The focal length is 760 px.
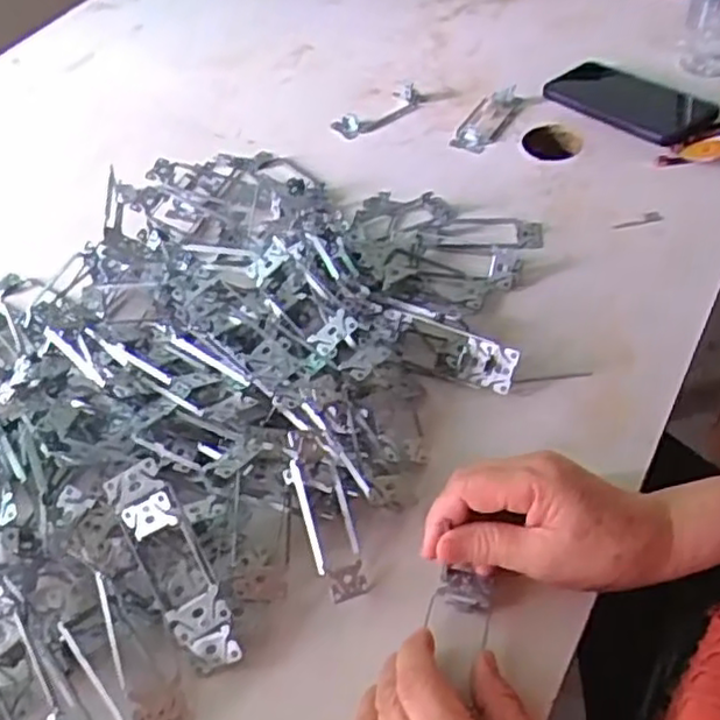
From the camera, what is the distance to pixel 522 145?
2.341 ft

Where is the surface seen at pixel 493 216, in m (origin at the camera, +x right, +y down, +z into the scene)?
(0.116, -0.125, 0.664)

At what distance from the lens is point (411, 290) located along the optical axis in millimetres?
600

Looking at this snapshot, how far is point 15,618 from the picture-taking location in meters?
0.439

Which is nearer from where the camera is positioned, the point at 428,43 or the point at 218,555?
the point at 218,555

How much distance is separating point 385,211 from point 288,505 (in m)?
0.306

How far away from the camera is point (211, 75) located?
881mm

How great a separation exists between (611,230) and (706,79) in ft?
0.748

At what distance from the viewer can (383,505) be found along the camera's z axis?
482 millimetres

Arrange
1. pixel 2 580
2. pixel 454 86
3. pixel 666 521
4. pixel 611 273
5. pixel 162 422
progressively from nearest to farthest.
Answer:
pixel 666 521, pixel 2 580, pixel 162 422, pixel 611 273, pixel 454 86

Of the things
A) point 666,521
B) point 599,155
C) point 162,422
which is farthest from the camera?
point 599,155

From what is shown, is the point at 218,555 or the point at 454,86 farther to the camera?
the point at 454,86

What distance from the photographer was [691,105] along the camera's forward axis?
0.733 metres

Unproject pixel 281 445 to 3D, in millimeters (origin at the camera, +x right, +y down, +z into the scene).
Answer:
(-51, 55, 492)

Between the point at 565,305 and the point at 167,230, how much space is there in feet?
1.145

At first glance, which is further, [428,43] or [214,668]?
[428,43]

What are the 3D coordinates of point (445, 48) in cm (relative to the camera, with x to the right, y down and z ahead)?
(9.3, -33.7, 82.6)

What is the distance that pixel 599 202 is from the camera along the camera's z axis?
0.665 meters

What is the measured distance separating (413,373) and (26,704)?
0.321m

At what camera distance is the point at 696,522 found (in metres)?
0.417

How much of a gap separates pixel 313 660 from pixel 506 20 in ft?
2.361

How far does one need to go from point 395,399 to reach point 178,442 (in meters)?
0.152

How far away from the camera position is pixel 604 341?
0.568 m
